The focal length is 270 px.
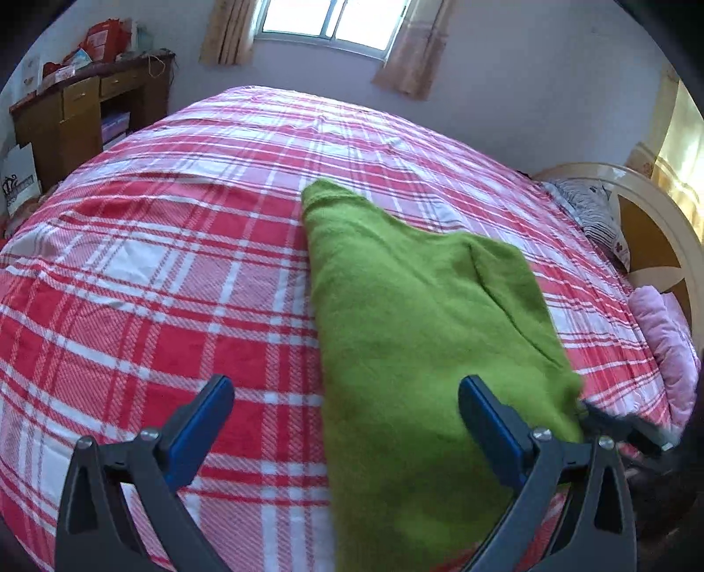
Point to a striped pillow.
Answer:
(590, 206)

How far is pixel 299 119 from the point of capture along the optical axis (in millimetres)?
538

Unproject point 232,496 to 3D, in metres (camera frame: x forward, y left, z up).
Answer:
(0.101, 0.056, -0.100)

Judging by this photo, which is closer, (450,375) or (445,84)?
(450,375)

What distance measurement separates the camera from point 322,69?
4.471 ft

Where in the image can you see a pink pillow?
(664,334)

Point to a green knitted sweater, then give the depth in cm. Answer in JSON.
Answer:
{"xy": [418, 330], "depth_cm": 14.5}

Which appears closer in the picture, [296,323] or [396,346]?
[396,346]

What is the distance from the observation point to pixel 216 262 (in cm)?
19.5

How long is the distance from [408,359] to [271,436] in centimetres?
8.5

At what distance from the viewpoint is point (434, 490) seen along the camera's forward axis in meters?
0.095

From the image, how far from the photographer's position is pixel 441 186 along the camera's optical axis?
45.1 cm

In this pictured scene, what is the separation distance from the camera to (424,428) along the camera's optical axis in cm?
10.5

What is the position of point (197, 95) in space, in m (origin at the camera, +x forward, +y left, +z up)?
(1.354, 1.082, 1.511)

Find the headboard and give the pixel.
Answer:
(650, 229)

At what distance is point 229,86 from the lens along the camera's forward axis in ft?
4.477

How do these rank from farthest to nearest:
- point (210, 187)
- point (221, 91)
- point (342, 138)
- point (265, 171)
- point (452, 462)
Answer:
1. point (221, 91)
2. point (342, 138)
3. point (265, 171)
4. point (210, 187)
5. point (452, 462)

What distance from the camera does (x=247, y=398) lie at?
0.460 feet

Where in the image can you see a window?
(334, 22)

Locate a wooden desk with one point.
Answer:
(88, 110)

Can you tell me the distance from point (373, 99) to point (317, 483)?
6.895 feet

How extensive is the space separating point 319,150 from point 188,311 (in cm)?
36.1

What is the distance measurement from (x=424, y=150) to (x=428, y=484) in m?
0.734
